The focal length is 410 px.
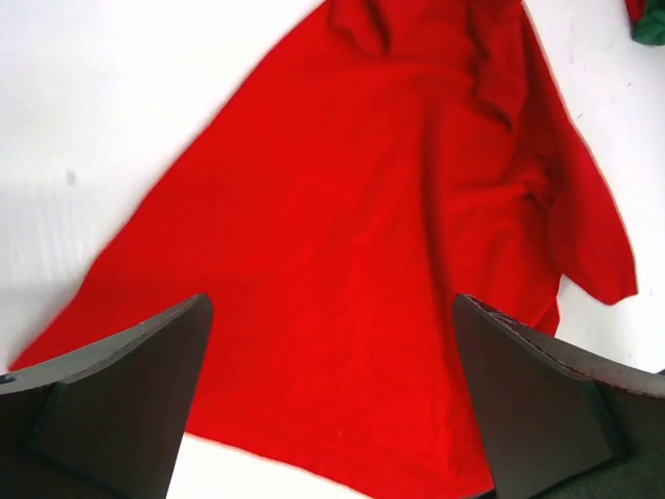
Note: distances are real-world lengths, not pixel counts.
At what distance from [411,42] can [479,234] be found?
0.179 meters

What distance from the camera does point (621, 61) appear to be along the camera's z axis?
0.530 metres

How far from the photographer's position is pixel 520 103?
38.8 centimetres

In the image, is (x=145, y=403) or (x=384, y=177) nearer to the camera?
(x=145, y=403)

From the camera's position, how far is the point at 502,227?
1.292ft

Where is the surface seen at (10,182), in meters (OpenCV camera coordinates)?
(-0.169, -0.038, 0.210)

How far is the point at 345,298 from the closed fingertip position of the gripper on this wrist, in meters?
0.156

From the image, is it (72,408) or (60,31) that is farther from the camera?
(60,31)

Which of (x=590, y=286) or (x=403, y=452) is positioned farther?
(x=590, y=286)

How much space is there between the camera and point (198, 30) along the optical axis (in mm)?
259

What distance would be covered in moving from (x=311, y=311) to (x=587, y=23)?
50.0 centimetres

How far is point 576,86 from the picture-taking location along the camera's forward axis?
18.66 inches

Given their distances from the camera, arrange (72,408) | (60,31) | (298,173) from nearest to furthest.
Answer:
1. (72,408)
2. (60,31)
3. (298,173)

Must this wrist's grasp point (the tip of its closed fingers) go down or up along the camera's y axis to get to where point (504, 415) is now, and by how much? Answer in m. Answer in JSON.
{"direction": "down", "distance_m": 0.024}

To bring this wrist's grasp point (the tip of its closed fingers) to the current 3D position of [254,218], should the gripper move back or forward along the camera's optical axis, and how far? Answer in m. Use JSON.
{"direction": "forward", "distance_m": 0.123}

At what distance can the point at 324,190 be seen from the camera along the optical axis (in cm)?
30.0

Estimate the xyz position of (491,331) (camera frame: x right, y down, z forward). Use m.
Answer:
(0.044, 0.021, 0.113)

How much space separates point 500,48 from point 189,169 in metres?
0.306

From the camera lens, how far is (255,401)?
0.269 metres

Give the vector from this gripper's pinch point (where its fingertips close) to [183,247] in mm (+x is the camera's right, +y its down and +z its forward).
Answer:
(-91, -22, 100)

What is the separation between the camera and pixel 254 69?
27.7cm

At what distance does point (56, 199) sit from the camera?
0.219 metres

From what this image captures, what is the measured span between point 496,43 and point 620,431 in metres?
0.399

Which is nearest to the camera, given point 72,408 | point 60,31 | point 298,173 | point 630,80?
point 72,408

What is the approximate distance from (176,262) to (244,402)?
0.101 meters

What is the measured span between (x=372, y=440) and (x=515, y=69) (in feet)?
1.169

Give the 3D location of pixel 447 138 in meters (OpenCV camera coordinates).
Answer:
(0.098, -0.102, 0.355)
